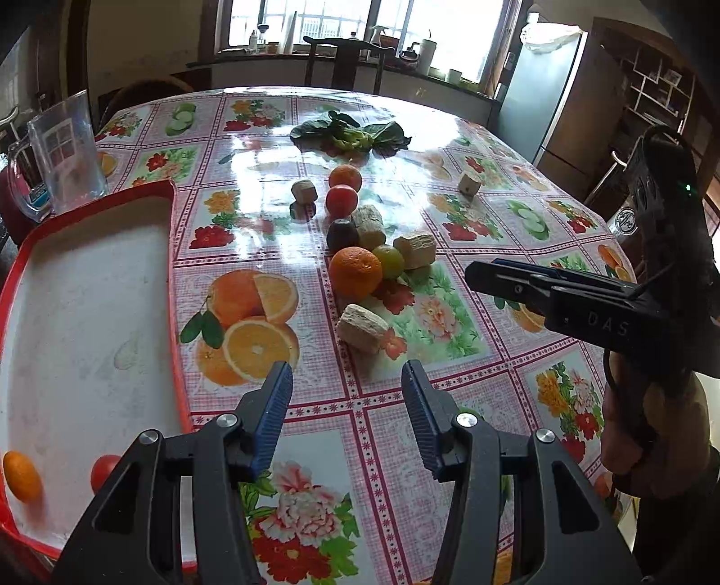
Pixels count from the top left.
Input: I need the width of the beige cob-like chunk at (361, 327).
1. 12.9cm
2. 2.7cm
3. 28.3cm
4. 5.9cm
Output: 2.
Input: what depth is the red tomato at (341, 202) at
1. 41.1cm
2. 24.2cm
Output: 2.
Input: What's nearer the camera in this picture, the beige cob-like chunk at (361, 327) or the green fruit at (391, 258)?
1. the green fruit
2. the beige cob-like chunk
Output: 2.
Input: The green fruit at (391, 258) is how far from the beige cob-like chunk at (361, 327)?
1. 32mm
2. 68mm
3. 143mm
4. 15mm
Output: 2.
